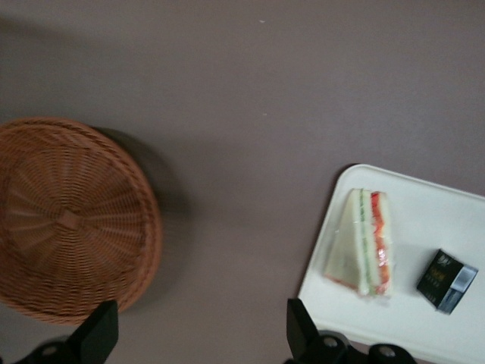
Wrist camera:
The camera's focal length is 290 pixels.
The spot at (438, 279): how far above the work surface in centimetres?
around 2.8 centimeters
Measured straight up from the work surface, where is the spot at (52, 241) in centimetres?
around 1.6 centimeters
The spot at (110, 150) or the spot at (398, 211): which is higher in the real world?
the spot at (110, 150)
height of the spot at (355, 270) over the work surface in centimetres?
around 7.9 centimeters
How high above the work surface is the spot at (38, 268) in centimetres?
around 1.6 centimeters
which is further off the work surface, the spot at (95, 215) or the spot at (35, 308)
the spot at (35, 308)
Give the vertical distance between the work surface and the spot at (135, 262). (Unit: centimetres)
around 2.3 centimeters
